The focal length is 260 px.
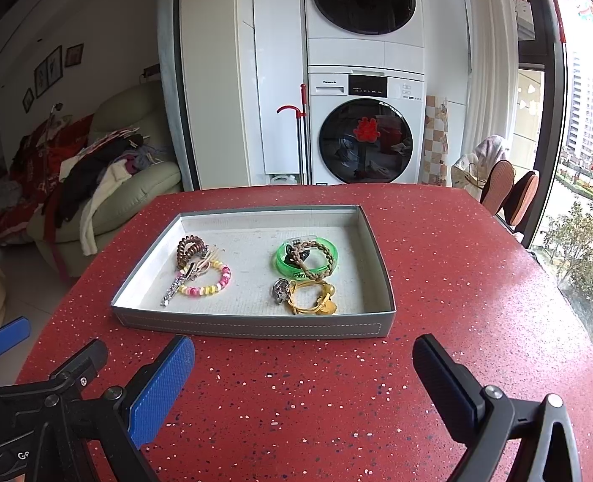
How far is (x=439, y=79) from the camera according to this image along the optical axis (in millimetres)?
1118

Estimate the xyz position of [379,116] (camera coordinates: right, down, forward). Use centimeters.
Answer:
(41.2, -64.1, 116.8)

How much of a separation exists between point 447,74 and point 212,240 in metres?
1.578

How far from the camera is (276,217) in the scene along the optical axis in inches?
15.51

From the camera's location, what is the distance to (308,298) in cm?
27.1

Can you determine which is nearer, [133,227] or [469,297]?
[469,297]

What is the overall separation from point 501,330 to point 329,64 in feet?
4.246

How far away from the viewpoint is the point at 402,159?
1.270m

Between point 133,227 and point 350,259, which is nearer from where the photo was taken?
point 350,259

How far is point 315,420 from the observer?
0.162 m

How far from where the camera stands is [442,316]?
0.236 metres

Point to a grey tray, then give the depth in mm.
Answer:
(250, 328), 219 mm

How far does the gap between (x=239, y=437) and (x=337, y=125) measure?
1.331m

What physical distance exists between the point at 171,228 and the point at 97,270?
0.527 feet

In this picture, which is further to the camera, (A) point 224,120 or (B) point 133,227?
(A) point 224,120

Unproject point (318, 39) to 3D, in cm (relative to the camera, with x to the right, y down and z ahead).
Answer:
(10.0, -99.7, 99.4)

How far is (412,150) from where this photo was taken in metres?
1.239

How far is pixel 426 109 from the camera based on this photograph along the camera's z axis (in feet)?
3.786
